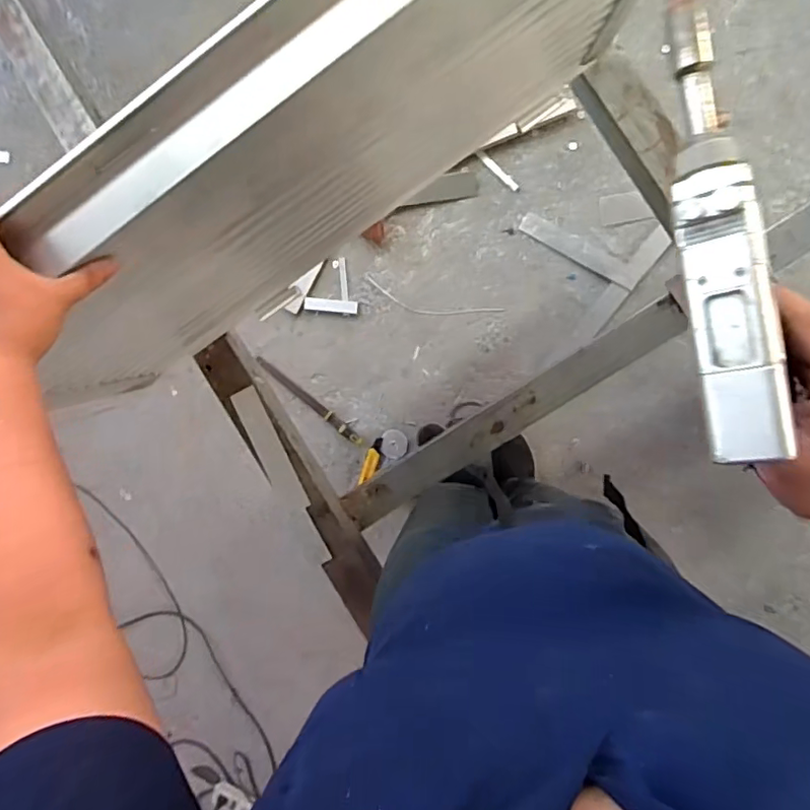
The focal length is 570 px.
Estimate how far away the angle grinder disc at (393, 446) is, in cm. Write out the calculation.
Endpoints: (394, 428), (394, 460)
Physical size: about 8.3 cm
Size in the image = 460 - 428 = 32 px
Distance = focal length * physical size / size in the image = 570 * 8.3 / 32 = 147.8 cm
